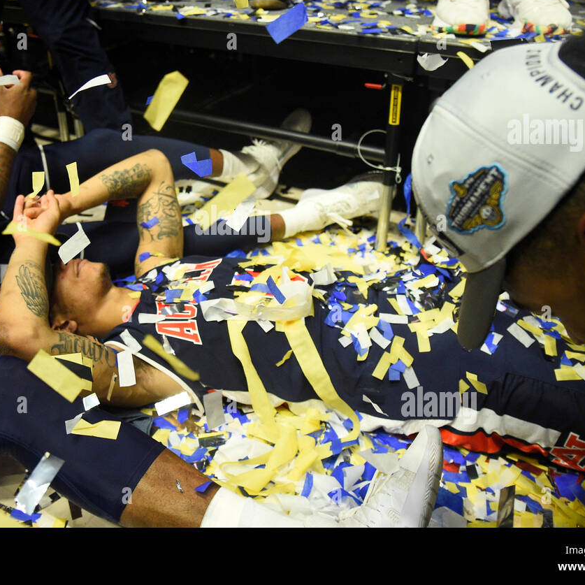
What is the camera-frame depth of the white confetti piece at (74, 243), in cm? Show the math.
Opposite edges: (59, 257), (85, 232)
Physical span parallel to the image plane ≈ 10.1 cm
Span in the image = sqrt((85 - 59)^2 + (257 - 232)^2) = 36 px
Focal length ≈ 570 px
Depth = focal length * physical span / span in the image = 570 * 10.1 / 36 = 159.9 cm
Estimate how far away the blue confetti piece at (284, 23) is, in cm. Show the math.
Opposite edges: (269, 35), (306, 8)
Physical span parallel to the image plane ≈ 15.0 cm
Span in the image = sqrt((306 - 269)^2 + (35 - 8)^2) = 46 px
Depth = focal length * physical span / span in the image = 570 * 15.0 / 46 = 185.9 cm
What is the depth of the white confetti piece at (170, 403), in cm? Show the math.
Opposite edges: (155, 411), (190, 396)
Physical span parallel to the image plane ≈ 9.4 cm
Span in the image = sqrt((190 - 155)^2 + (411 - 396)^2) = 38 px
Depth = focal length * physical span / span in the image = 570 * 9.4 / 38 = 141.0 cm
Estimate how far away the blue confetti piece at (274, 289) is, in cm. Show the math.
Opposite edges: (267, 278), (283, 303)
Physical span parallel to the image plane ≈ 7.4 cm
Span in the image = sqrt((283 - 267)^2 + (303 - 278)^2) = 30 px
Depth = focal length * physical span / span in the image = 570 * 7.4 / 30 = 140.6 cm
